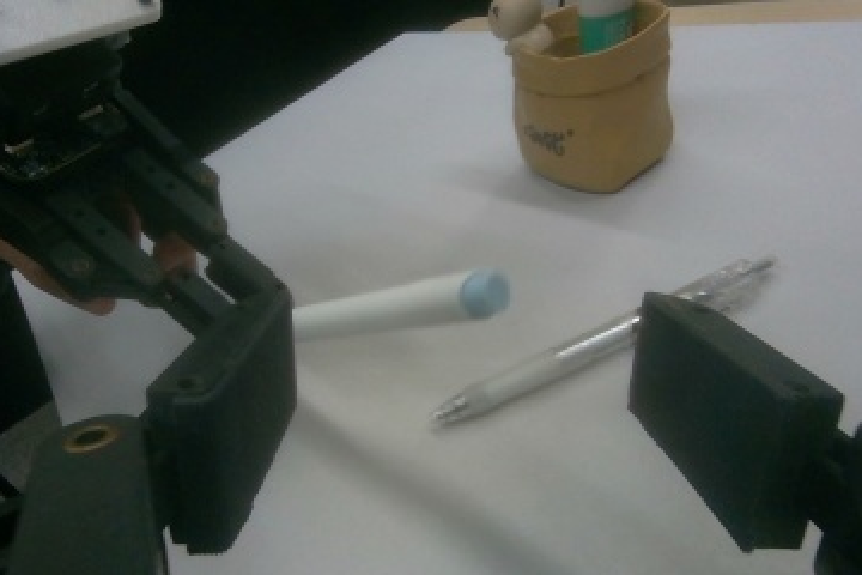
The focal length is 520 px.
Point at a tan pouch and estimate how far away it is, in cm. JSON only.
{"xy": [595, 125], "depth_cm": 25.6}
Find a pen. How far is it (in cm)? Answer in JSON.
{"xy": [721, 288], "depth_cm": 20.3}
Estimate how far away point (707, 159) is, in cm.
27.7
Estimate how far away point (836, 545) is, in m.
0.064
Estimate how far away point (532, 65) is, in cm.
25.6
